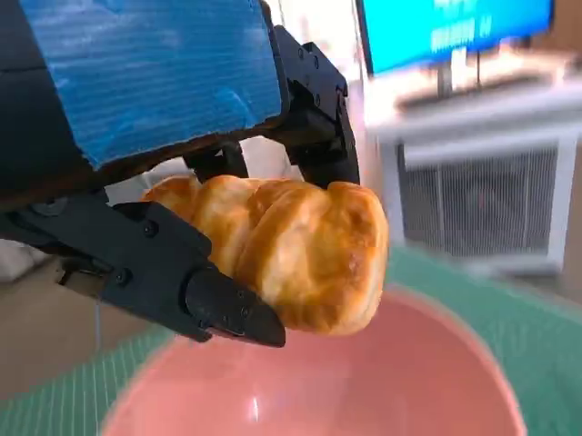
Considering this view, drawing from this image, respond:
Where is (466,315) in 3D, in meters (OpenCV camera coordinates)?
(0.162, 0.087, 0.324)

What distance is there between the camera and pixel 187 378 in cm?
22.7

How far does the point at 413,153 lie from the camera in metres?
0.921

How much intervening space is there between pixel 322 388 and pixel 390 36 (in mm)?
827

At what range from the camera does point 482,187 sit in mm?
1014

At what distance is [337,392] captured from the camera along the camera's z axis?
251 mm

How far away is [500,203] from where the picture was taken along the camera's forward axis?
1.041 m

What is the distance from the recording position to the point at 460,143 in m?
0.898

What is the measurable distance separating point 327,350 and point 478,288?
19.0 centimetres

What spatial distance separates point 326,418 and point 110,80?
0.255 metres

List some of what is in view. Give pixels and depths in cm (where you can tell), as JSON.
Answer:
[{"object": "roll", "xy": [296, 251]}, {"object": "bowl", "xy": [382, 381], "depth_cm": 23.3}]

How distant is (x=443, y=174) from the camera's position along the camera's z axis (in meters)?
1.001

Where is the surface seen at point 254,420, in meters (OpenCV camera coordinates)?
(-0.025, 0.140, 0.249)

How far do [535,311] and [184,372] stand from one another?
29.6 cm

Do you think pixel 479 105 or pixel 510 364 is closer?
pixel 510 364

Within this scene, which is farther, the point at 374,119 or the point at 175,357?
the point at 374,119

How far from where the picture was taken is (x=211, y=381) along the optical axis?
0.239 m

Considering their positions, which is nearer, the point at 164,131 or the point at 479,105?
the point at 164,131
